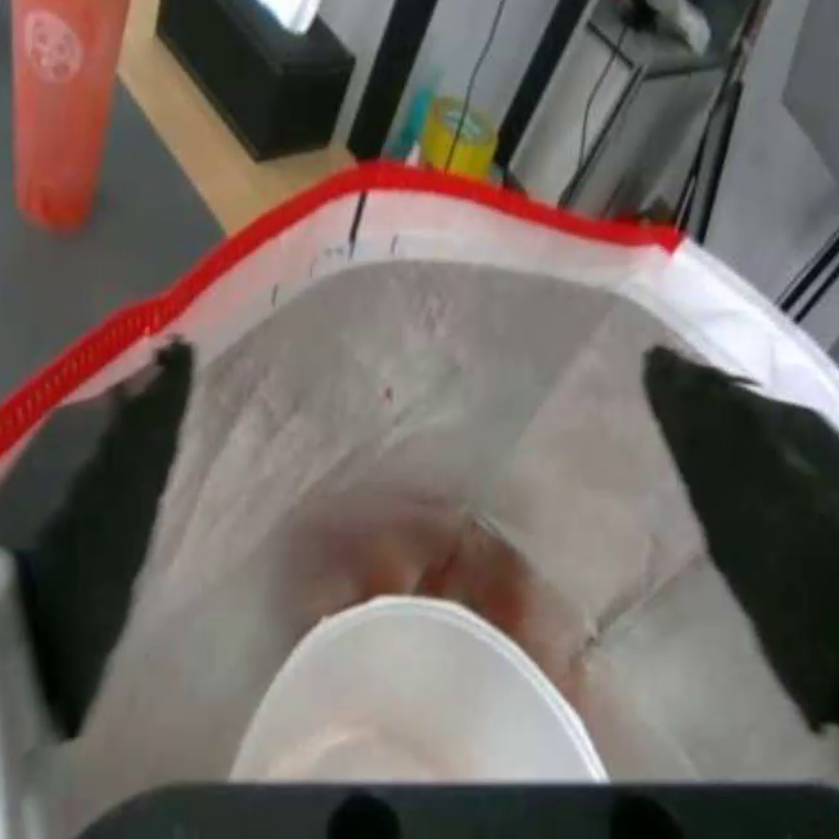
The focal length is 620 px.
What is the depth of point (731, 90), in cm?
203.9
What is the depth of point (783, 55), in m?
2.092
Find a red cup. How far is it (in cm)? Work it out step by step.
Pixel: (68, 18)
Edge pixels: (14, 84), (113, 82)
Apparent size = sqrt((113 - 14)^2 + (84 - 82)^2) = 99 px
Real size: about 7.0 cm
Distance = focal length * real size / apparent size = 620 * 7.0 / 99 = 43.8 cm
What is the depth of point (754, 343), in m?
0.230
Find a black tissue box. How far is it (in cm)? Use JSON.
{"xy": [275, 82], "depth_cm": 65.4}
